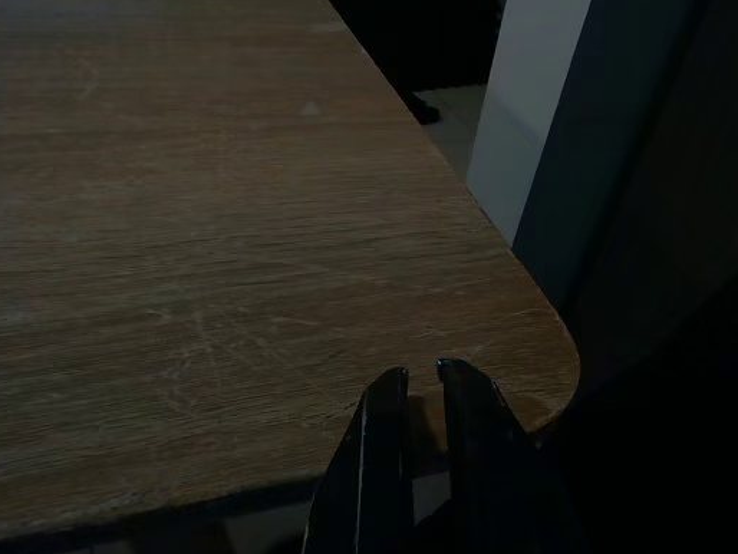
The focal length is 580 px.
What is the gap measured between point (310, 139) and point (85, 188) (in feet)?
0.258

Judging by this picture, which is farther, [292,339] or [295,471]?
[292,339]

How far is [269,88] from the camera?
0.807 feet

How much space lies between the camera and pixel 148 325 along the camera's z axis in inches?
4.99

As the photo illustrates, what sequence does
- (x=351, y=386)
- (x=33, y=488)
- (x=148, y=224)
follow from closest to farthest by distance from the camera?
(x=33, y=488) < (x=351, y=386) < (x=148, y=224)

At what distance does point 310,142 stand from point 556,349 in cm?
12.0

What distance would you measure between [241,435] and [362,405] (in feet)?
0.086

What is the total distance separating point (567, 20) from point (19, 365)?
1.906ft

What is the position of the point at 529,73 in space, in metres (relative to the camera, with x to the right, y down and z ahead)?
(0.177, -0.225, 0.630)

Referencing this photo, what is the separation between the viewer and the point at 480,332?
0.133 m

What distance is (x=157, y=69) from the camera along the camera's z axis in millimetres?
251

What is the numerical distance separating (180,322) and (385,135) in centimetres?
12.1

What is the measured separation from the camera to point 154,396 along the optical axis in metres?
0.112

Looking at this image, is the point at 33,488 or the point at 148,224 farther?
the point at 148,224

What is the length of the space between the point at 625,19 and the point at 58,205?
0.558 metres

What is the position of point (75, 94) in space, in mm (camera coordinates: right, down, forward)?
(-113, -71, 221)

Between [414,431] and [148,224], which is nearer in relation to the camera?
[414,431]

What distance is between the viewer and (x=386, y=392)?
3.85 inches

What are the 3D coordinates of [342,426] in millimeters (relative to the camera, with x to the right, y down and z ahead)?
(-5, 28, 110)

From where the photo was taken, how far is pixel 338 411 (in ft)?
0.370

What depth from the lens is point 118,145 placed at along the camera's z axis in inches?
7.73

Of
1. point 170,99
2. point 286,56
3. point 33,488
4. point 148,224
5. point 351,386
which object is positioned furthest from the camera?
point 286,56

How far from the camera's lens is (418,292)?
142 millimetres
